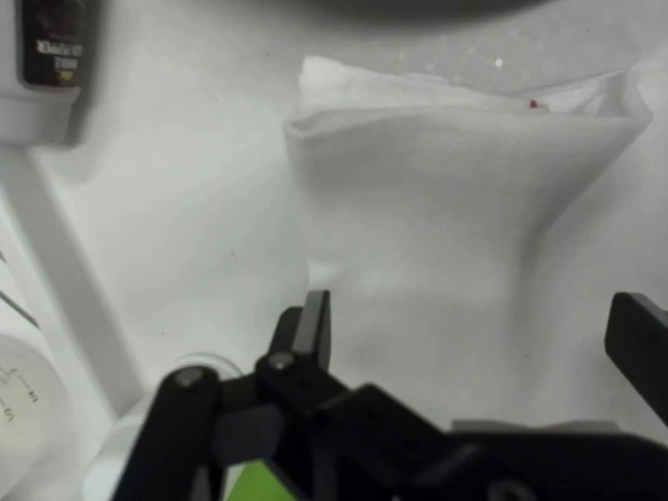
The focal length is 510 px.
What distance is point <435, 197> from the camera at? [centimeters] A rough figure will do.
17 cm.
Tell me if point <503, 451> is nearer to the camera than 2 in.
No.
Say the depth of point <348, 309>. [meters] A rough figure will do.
0.20 m.
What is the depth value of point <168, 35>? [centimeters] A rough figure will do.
22 cm.
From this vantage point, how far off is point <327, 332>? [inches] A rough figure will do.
6 in.
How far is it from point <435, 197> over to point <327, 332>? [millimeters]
64 mm.
